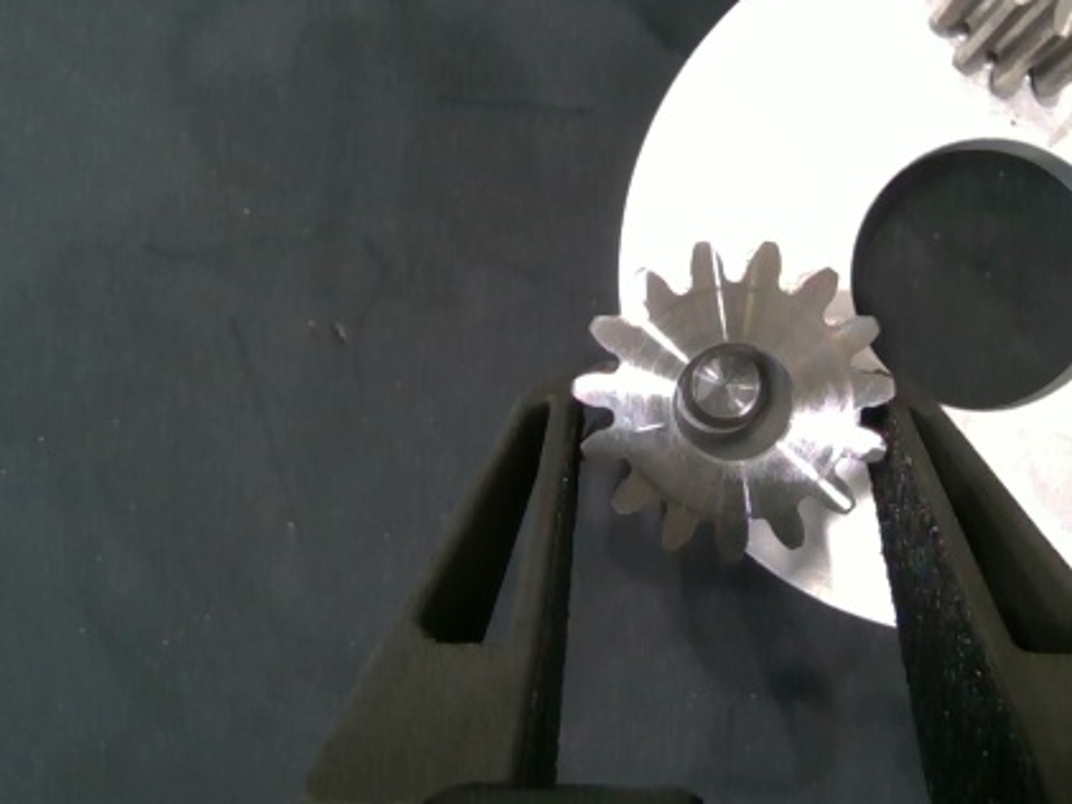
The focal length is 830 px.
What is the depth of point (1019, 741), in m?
0.070
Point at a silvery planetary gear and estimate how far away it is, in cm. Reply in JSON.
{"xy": [734, 395], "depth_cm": 11.1}
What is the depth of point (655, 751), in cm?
17.1
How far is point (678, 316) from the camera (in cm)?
10.5
